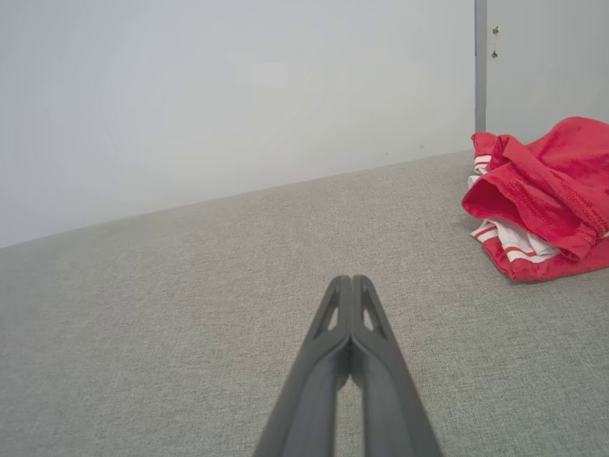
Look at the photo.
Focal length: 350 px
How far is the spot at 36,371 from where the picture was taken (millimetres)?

282 mm

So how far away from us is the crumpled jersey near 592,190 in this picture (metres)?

0.207 m

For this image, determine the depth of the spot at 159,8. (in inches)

22.0 in

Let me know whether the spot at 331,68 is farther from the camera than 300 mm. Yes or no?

yes

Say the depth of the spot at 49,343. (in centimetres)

30.5 cm

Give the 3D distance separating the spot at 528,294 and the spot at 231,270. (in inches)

9.3 in

